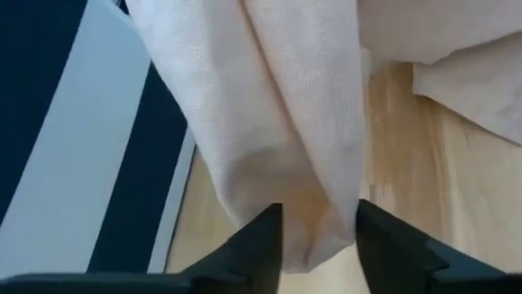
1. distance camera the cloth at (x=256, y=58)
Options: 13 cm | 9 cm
9 cm
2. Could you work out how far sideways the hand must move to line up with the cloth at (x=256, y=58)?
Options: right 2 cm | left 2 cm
left 2 cm
